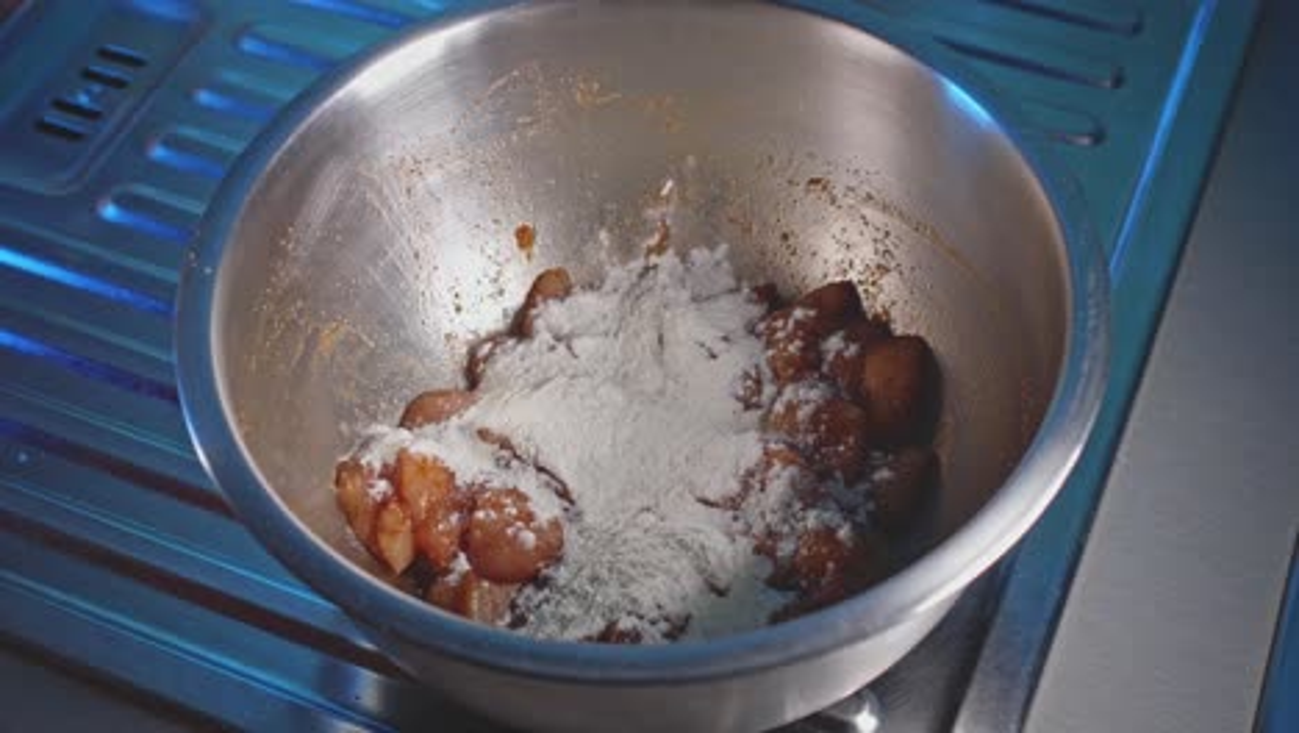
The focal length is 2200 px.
(1) How much jaw opening does the pile of white powder require? In cm, please.
Solution: 10.0 centimeters.
